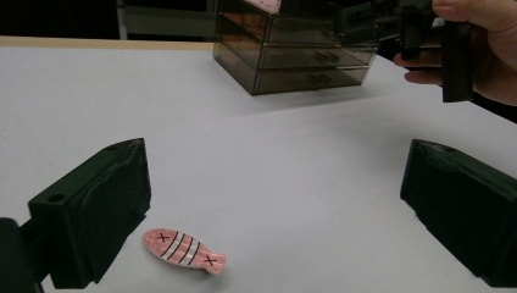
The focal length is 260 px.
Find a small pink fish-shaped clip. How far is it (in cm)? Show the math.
Pixel: (173, 245)
Edge pixels: (144, 237), (223, 263)
Apparent size = √((223 - 144)² + (263 - 237)²) = 83 px
Actual size ≈ 5.3 cm
Depth = focal length · actual size / apparent size = 260 · 5.3 / 83 = 16.6 cm
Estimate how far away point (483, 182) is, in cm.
6.5
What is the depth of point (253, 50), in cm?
33.6
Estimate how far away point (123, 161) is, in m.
0.074
